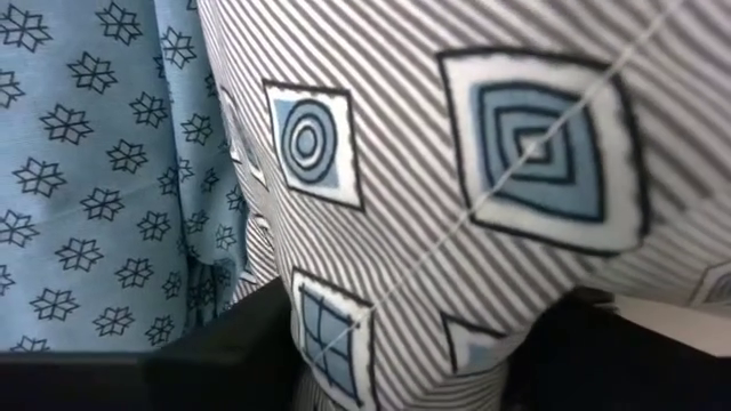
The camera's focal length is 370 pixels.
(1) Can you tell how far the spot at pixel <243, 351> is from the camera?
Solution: 2.3in.
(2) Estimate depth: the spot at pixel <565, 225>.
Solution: 1.9in.
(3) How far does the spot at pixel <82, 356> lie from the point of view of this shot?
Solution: 1.4in.
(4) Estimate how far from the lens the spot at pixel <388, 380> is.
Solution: 2.5in.
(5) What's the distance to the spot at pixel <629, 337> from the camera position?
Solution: 2.4in.
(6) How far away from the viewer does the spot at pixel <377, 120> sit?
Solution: 2.1in.
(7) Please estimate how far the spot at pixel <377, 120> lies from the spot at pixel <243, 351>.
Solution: 1.6in.
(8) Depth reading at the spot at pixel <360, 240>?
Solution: 2.4in.
